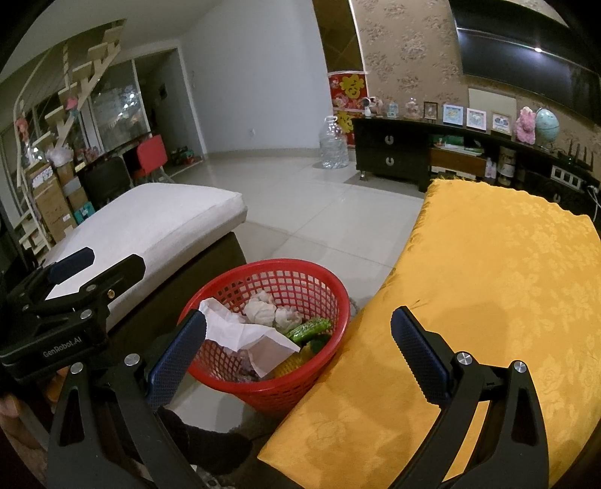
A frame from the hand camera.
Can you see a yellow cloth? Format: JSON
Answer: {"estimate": true}
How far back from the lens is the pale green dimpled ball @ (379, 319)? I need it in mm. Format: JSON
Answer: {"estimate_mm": null}
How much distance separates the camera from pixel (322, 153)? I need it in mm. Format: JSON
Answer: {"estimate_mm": 1802}
